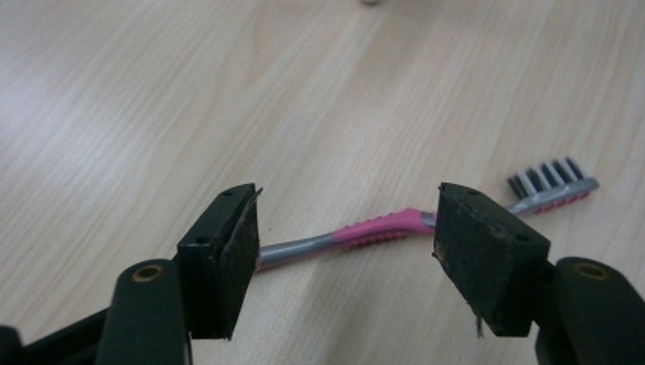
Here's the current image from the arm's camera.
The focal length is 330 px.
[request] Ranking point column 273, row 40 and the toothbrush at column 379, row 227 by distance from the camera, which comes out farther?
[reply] point column 273, row 40
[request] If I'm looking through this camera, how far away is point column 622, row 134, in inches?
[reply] 5.6 in
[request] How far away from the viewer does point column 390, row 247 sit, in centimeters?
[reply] 14.1 cm
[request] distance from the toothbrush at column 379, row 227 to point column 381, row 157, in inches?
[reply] 1.5 in
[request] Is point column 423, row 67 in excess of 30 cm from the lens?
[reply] no
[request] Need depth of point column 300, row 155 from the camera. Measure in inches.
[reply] 6.6 in
